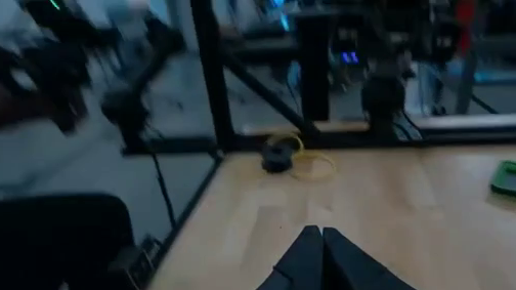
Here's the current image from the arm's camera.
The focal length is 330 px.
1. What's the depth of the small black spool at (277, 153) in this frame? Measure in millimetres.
about 703 millimetres
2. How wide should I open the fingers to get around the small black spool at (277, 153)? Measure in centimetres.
about 6 centimetres
